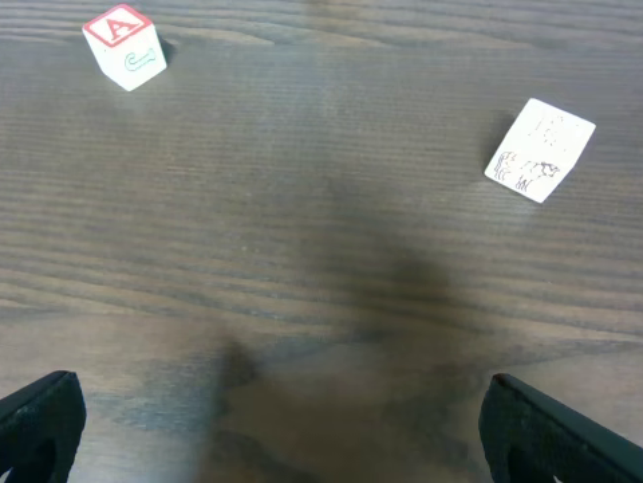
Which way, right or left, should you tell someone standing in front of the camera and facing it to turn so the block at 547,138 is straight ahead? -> left
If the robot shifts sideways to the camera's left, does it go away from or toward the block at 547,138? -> away from
